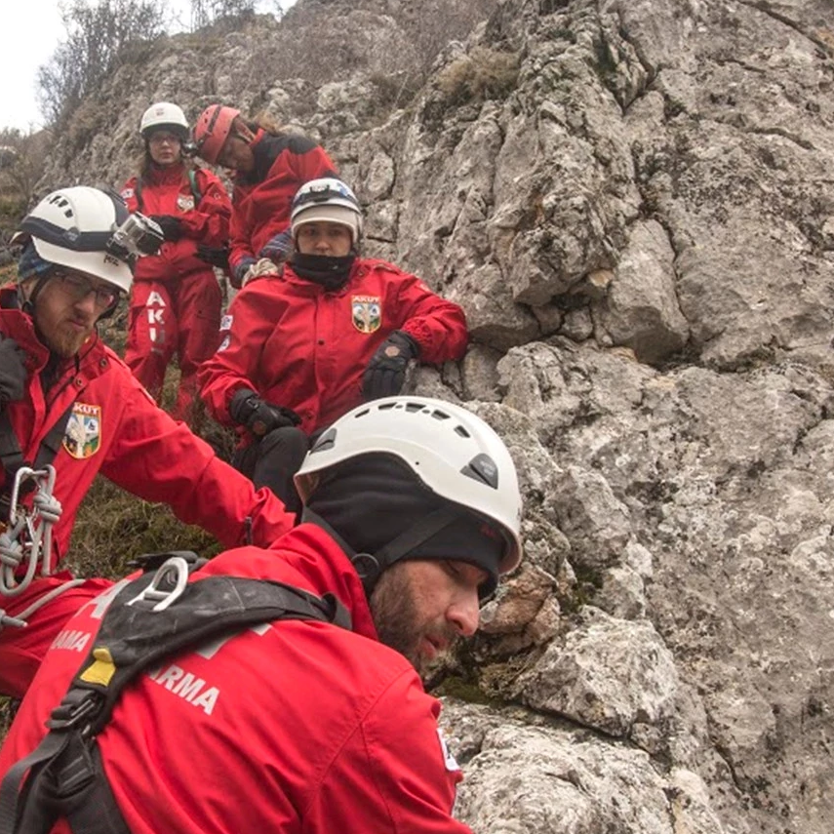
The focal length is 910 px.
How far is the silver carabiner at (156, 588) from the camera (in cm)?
190.7
